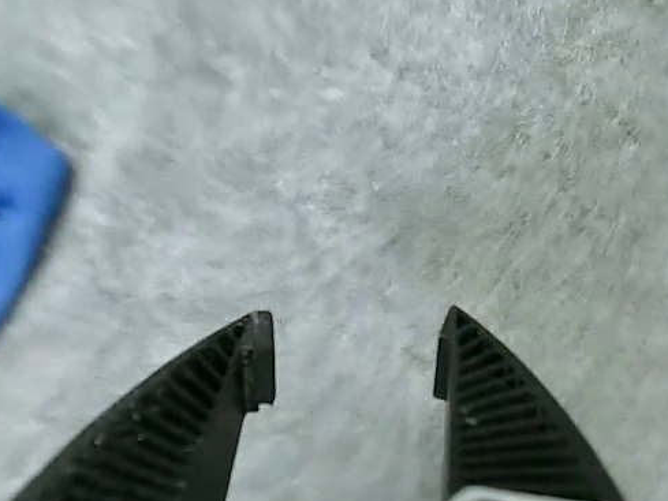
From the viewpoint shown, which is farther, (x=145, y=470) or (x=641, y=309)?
(x=641, y=309)

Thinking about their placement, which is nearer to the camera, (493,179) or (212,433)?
(212,433)

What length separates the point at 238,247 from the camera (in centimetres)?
21.4

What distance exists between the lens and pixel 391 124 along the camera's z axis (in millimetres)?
213

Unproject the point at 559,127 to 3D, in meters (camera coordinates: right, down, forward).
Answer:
(0.077, -0.042, 0.217)

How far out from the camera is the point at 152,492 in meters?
0.083

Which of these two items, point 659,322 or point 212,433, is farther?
point 659,322

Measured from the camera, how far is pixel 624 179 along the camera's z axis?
0.220m

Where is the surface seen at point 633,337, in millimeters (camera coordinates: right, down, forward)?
(103, 30, 223)

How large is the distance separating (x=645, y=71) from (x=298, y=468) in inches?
7.15

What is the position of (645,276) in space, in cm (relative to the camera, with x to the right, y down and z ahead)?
(10.7, 0.9, 22.2)

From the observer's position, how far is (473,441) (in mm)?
93

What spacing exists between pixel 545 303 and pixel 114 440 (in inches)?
6.67

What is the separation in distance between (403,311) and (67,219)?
0.399 feet

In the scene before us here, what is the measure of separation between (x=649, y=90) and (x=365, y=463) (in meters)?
0.161

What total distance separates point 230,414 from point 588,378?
0.156 metres

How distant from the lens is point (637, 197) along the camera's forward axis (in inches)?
8.72

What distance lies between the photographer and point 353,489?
22.2 centimetres

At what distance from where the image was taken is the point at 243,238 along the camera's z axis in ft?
0.701

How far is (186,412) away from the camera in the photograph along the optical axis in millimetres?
99
